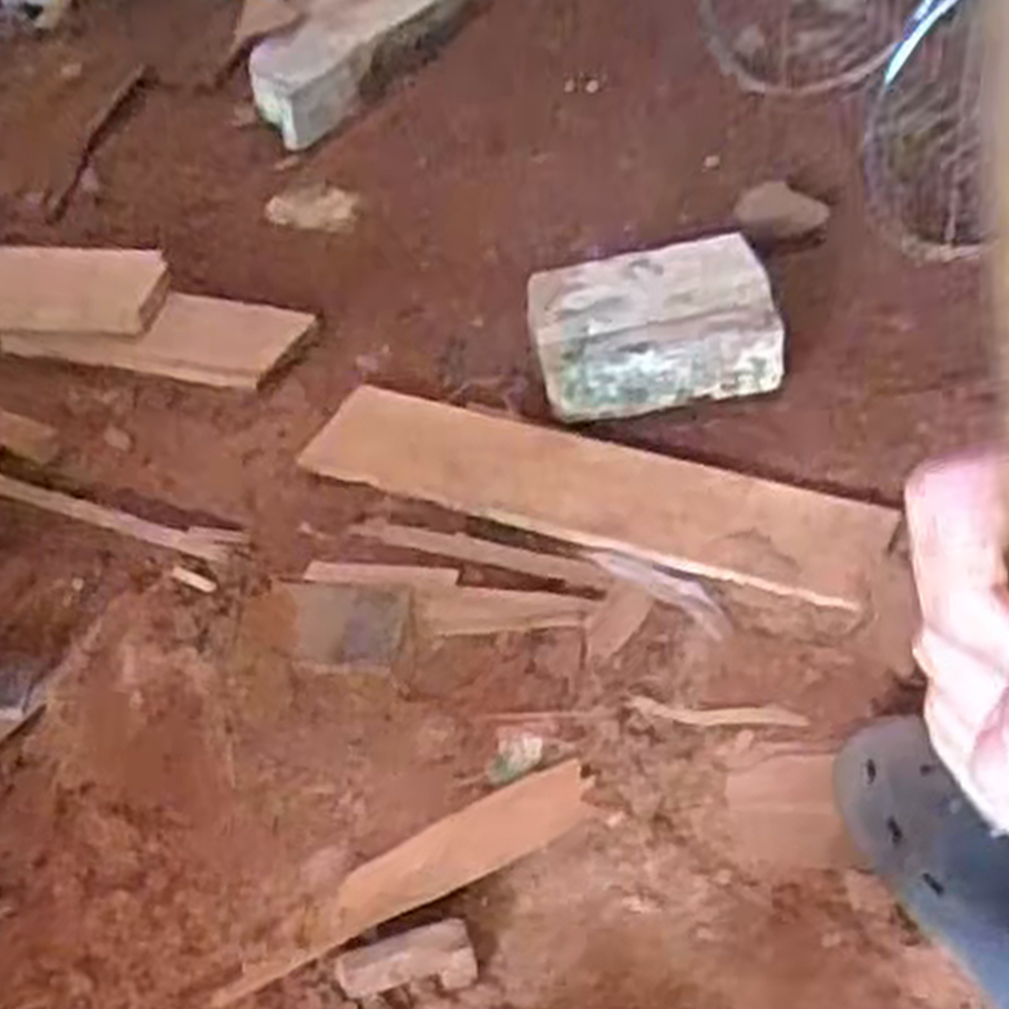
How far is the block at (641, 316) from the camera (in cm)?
104.8
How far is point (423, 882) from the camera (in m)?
0.784
